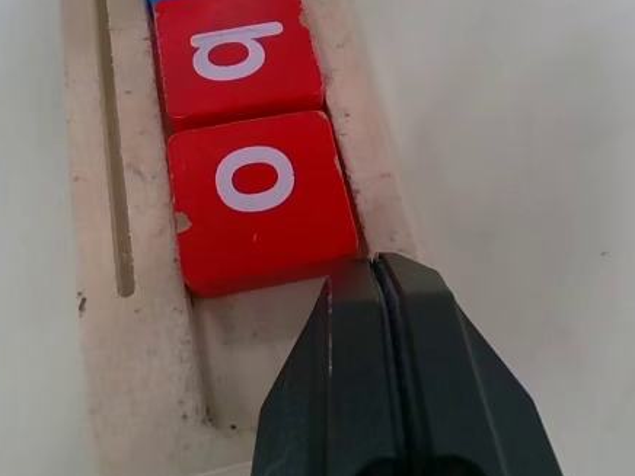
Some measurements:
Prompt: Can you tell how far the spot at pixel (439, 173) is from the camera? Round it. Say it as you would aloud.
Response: twelve centimetres

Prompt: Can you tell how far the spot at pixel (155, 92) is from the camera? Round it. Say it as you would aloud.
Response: eleven centimetres

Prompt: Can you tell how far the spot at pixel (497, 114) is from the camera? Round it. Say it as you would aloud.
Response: thirteen centimetres

